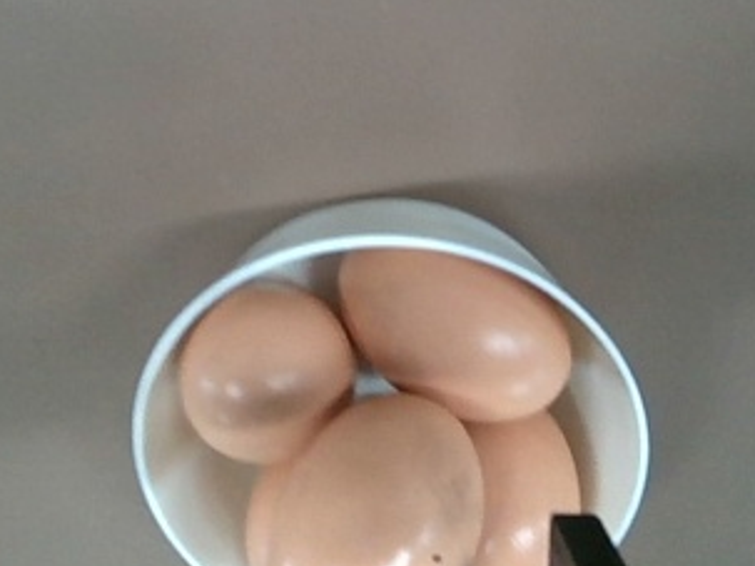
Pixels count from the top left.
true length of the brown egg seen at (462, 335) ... 2 inches.
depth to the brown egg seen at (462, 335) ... 9 inches.
